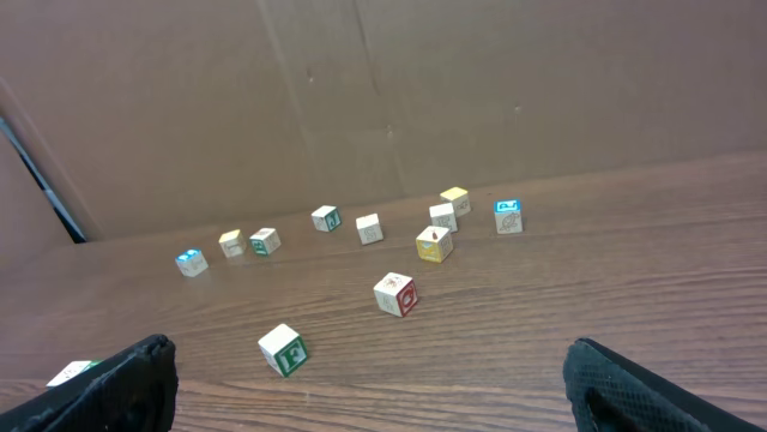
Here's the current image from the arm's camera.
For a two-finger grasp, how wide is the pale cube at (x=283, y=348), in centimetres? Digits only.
3.5
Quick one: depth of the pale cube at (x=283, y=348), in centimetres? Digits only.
34.8
